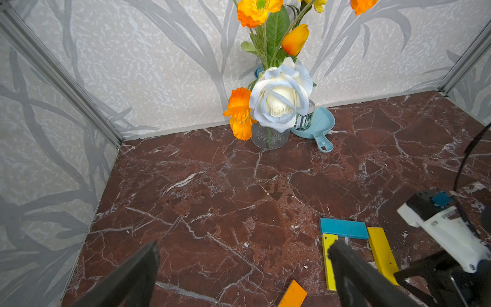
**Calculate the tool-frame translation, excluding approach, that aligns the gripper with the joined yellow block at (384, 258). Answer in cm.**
right 26.4 cm / down 22.5 cm

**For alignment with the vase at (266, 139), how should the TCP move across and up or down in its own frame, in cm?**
right 6.5 cm / down 10.3 cm

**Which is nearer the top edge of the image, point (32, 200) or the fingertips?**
point (32, 200)

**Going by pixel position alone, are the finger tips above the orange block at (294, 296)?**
yes

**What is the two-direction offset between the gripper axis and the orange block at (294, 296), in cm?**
right 8.8 cm / down 26.0 cm

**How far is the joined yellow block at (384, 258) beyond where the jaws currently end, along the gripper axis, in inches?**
about 5.6 in

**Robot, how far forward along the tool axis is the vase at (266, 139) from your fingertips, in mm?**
about 395 mm

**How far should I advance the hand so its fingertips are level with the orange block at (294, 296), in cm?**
about 10.0 cm

